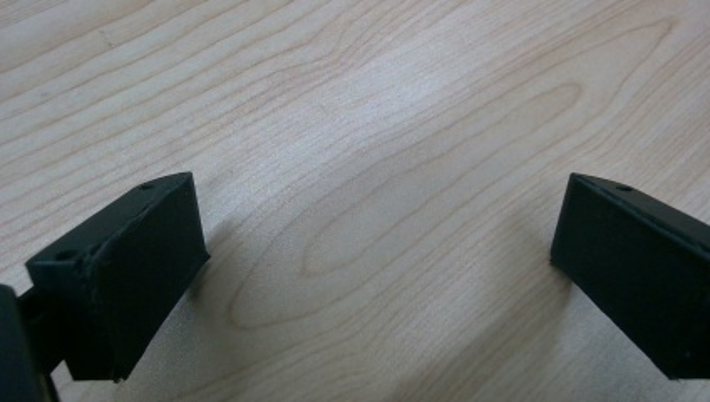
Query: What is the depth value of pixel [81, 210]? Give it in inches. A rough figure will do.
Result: Somewhere near 4 in.
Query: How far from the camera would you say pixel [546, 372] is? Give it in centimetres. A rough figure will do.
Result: Close to 9 cm.
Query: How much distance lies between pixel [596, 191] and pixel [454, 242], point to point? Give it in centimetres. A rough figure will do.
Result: I get 4 cm.
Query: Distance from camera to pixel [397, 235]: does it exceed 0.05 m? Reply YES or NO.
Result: YES.
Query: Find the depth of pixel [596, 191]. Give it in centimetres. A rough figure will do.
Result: Approximately 7 cm.
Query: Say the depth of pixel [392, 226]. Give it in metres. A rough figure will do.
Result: Looks like 0.10 m.
